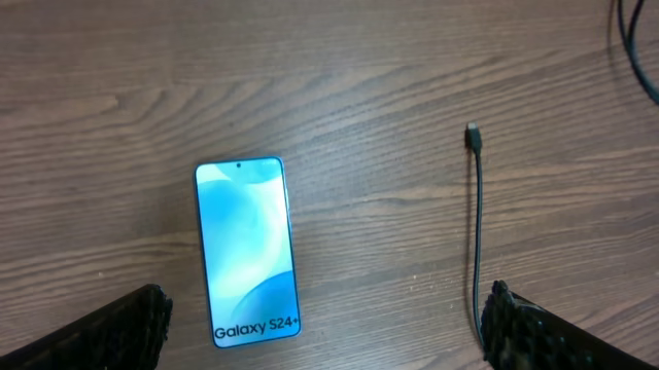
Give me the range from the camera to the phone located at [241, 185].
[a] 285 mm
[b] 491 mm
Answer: [a] 285 mm
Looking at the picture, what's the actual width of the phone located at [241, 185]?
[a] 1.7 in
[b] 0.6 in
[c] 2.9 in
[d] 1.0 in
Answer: [c] 2.9 in
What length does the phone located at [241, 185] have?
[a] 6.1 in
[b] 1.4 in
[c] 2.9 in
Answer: [a] 6.1 in
